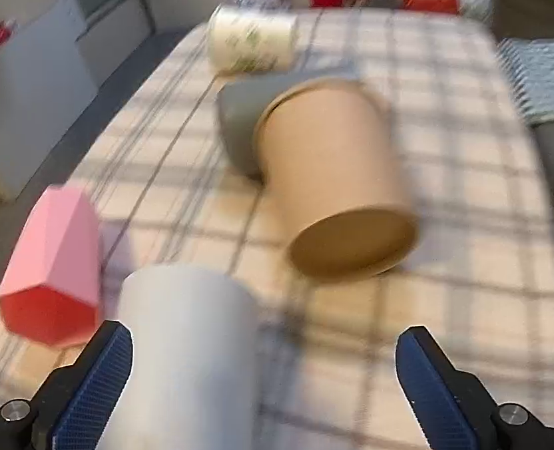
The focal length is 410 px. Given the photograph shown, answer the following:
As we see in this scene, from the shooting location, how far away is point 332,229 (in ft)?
0.637

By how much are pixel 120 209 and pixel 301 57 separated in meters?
0.252

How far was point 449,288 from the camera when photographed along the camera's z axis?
0.731 ft

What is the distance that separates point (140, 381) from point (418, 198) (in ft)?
0.687

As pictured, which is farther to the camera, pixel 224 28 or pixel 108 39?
pixel 108 39

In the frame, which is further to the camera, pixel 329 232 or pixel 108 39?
pixel 108 39

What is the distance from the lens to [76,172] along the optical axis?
13.53 inches

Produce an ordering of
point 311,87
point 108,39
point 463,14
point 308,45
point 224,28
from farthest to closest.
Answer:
point 108,39 > point 463,14 > point 308,45 > point 224,28 > point 311,87

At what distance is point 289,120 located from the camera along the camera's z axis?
0.220 meters

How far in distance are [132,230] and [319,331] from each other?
6.13 inches

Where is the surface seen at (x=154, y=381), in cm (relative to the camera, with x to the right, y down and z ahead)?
(-4.7, 6.0, 14.4)

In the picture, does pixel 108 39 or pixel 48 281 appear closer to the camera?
pixel 48 281

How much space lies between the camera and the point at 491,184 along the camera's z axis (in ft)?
0.877

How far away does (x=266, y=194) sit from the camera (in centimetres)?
29.2

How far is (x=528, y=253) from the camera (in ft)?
0.745

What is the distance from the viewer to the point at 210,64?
435 millimetres

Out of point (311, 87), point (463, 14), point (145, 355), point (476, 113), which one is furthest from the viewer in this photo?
point (463, 14)

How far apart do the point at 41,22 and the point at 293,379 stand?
1.494 metres

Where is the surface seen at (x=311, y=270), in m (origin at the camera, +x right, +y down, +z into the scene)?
(0.019, 0.025, 0.227)

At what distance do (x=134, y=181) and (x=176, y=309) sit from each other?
19.0 centimetres

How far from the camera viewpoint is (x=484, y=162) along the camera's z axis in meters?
0.282

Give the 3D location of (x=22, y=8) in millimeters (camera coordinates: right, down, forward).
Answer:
(-855, -730, 1049)

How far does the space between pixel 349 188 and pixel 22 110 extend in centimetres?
135.5
